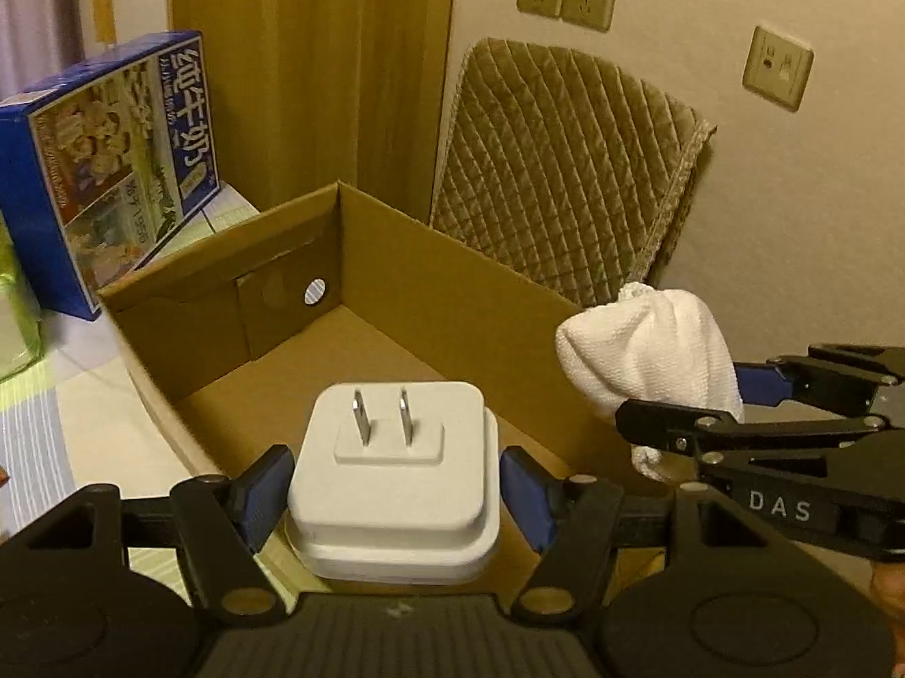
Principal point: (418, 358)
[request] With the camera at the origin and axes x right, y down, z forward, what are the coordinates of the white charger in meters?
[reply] (-0.001, 0.039, 0.126)
